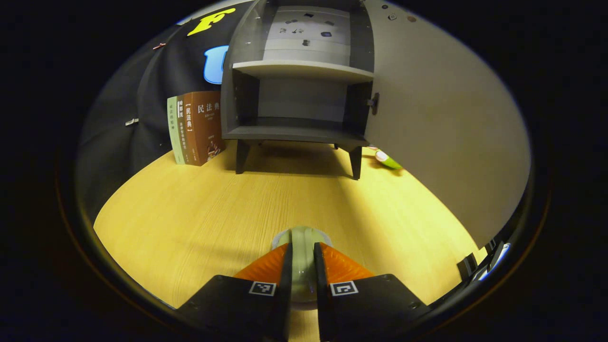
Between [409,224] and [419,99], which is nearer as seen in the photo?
[419,99]

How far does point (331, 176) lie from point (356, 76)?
1.007 ft

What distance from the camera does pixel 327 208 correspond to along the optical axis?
290 mm

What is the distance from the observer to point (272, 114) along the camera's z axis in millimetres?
526

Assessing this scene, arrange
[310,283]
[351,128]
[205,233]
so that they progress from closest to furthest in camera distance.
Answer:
[310,283] → [205,233] → [351,128]

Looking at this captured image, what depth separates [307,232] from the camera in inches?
5.73

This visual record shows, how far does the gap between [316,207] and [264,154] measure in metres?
0.301

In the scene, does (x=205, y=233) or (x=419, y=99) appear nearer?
(x=419, y=99)

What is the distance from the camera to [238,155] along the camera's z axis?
1.177 ft

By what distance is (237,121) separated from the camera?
0.350 m

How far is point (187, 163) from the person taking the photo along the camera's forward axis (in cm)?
39.4

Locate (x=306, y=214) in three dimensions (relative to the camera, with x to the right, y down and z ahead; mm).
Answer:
(6, 88, 270)

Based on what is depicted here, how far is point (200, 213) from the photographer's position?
239mm

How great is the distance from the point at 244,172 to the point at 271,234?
0.225 m

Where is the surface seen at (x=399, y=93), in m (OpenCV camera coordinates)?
(0.168, -0.158, 0.191)

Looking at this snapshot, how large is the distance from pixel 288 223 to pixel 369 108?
0.330 metres

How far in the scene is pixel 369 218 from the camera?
267mm

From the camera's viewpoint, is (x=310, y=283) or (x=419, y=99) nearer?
(x=310, y=283)

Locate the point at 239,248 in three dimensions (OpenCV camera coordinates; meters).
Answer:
(-0.097, 0.131, 0.190)

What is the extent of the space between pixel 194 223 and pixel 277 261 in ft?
0.721

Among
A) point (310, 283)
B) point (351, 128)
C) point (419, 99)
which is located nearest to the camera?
point (310, 283)

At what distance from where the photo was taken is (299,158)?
48.4cm

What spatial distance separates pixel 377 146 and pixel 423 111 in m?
0.141
